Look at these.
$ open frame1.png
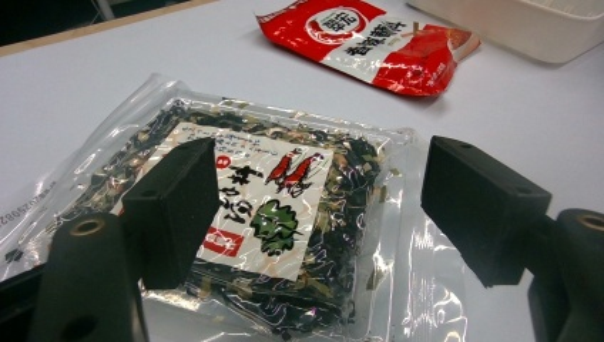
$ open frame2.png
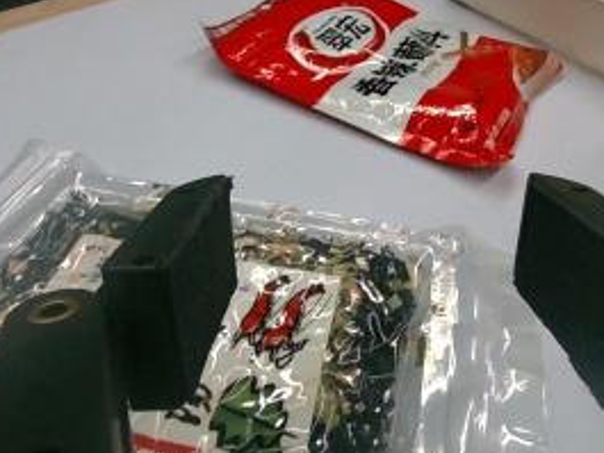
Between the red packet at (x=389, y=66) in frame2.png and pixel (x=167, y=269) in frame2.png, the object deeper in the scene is the red packet at (x=389, y=66) in frame2.png.
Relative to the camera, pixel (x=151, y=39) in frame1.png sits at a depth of 34.9 cm.
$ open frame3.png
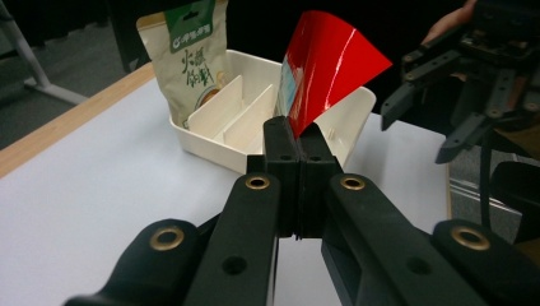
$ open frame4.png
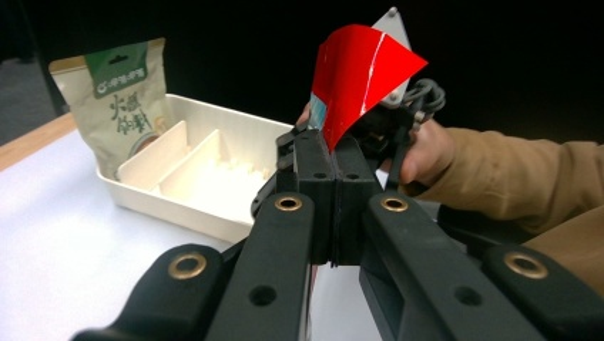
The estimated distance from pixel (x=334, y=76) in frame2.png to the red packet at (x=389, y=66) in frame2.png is 4.0 cm.
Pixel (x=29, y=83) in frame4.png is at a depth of 179.6 cm.
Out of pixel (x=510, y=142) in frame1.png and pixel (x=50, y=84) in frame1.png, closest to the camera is pixel (x=510, y=142) in frame1.png.
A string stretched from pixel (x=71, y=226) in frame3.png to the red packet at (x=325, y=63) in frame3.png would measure 31.8 cm.
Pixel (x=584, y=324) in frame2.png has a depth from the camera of 8.4 cm.
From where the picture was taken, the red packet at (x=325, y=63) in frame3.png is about 10.1 cm away.
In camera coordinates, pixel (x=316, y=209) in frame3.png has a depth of 8.9 cm.
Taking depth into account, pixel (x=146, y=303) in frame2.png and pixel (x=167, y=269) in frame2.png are 0.6 cm apart.
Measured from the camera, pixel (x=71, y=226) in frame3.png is 29.1 cm away.
